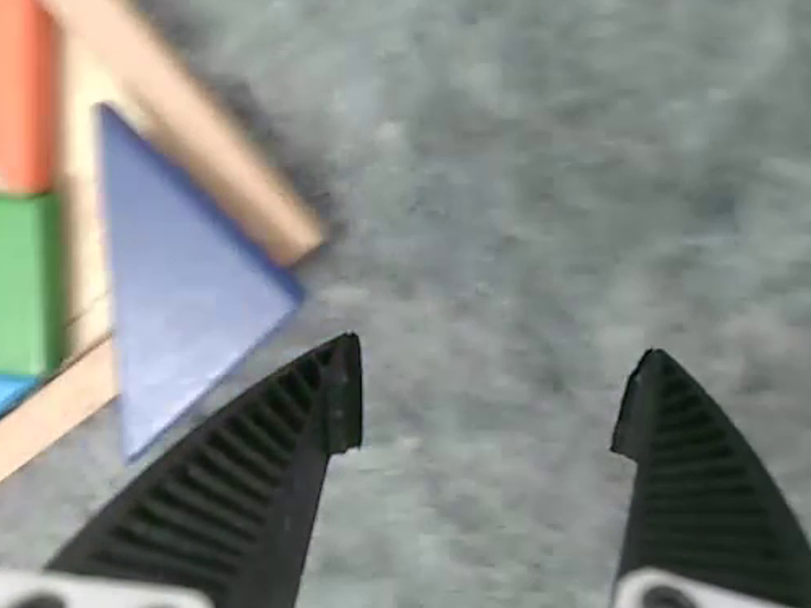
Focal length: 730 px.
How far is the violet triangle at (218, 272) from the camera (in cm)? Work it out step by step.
Physical span ≈ 3.1 cm
Opposite edges: (110, 282), (280, 267)
Span in the image = √((280 − 110)² + (282 − 267)²) = 171 px
Depth = focal length × physical span / span in the image = 730 × 3.1 / 171 = 13.2 cm
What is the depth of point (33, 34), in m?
0.13
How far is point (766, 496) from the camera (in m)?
0.09
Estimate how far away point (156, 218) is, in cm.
13.1
